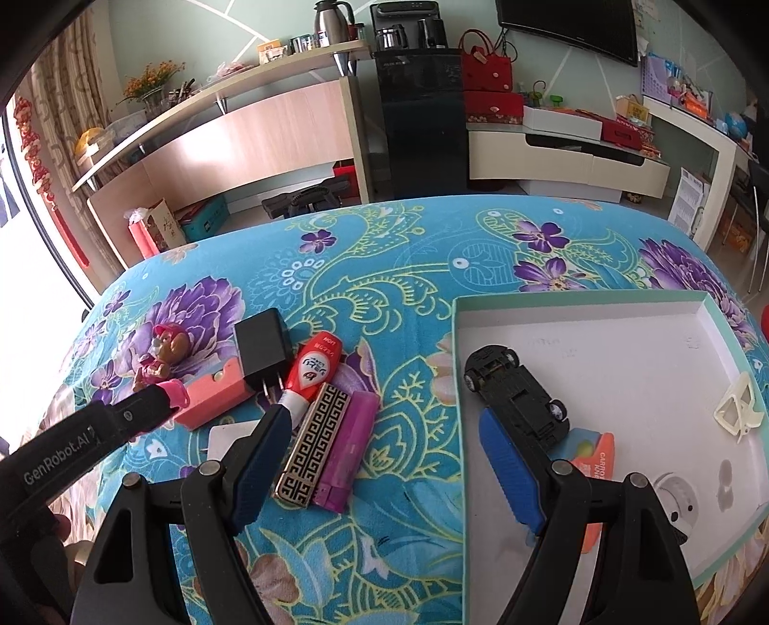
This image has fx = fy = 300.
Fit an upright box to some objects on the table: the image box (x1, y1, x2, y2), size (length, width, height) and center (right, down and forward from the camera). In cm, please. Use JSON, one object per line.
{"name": "black power adapter", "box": [234, 308, 294, 399], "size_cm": [5.6, 4.2, 2.5], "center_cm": [-8.7, 3.0, 20.7]}

